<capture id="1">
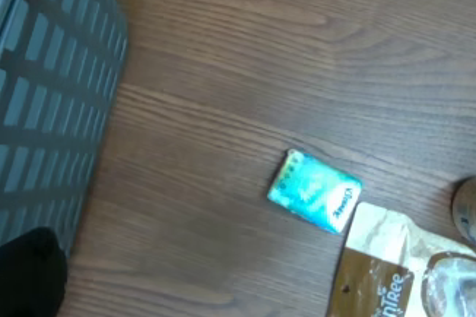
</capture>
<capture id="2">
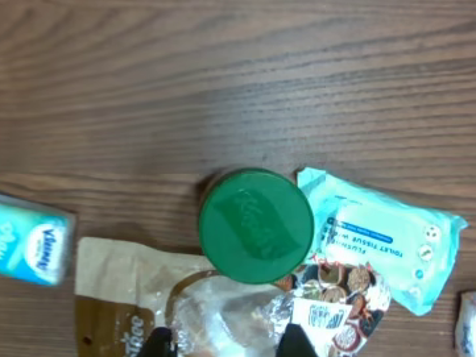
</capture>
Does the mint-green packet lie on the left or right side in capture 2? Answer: left
